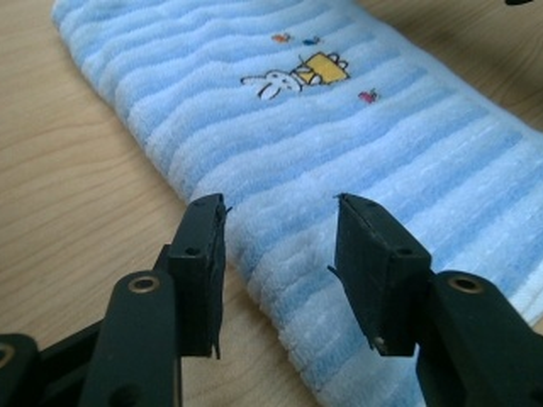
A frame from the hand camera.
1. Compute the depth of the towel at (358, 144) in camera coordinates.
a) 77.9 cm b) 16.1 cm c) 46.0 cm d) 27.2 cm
b
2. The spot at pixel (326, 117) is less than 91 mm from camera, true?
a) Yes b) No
b
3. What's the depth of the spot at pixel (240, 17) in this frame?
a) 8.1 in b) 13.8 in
a
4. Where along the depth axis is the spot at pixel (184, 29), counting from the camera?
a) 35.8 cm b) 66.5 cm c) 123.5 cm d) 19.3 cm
d
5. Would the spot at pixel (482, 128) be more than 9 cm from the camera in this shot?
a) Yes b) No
a
